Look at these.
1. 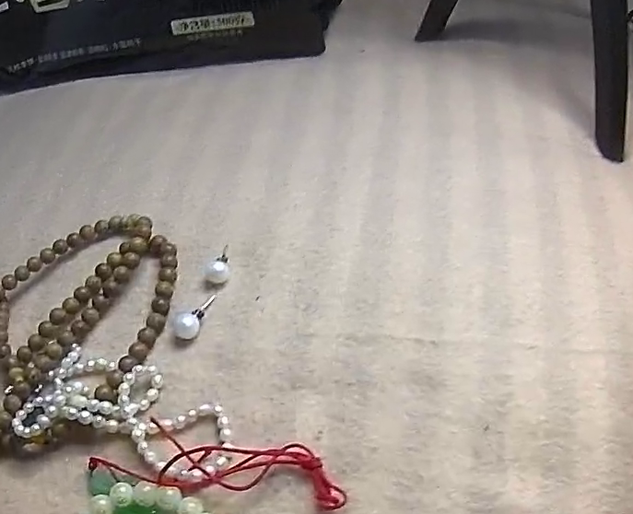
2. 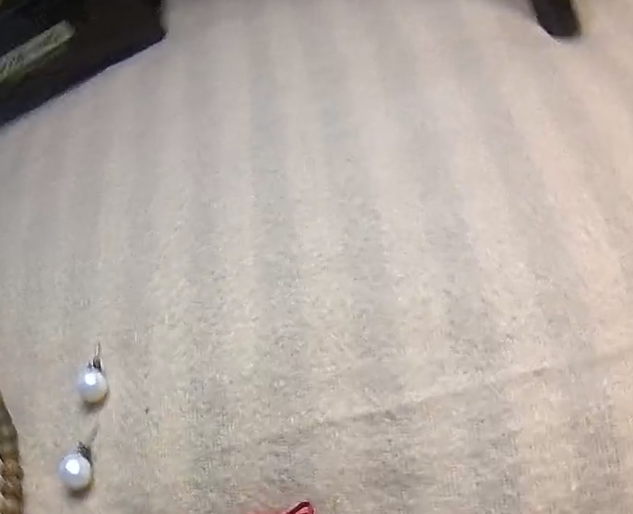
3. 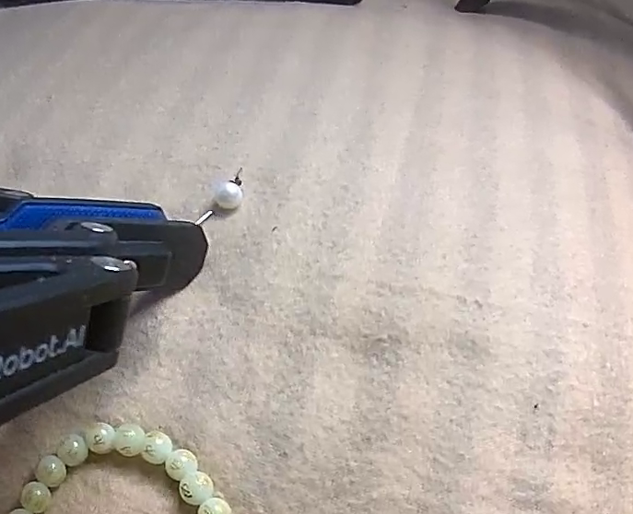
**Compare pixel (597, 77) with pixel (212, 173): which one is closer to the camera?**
pixel (212, 173)

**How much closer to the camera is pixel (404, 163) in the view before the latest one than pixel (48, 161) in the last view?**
0.048 m

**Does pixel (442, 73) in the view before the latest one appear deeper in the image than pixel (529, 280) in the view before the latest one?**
yes

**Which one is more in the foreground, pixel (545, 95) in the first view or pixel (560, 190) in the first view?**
pixel (560, 190) in the first view

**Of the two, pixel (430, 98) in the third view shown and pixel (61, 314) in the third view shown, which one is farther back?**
pixel (430, 98) in the third view shown

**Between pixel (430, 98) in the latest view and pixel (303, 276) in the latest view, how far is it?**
0.102 m

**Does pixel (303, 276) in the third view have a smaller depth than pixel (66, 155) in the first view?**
yes

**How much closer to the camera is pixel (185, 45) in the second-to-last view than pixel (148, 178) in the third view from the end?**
0.042 m

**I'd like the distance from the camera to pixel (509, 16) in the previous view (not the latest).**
0.165 m

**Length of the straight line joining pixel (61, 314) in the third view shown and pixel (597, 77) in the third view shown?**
0.258 m

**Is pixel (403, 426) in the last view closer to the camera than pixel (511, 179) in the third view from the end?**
yes

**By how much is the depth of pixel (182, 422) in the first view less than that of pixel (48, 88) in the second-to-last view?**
0.053 m

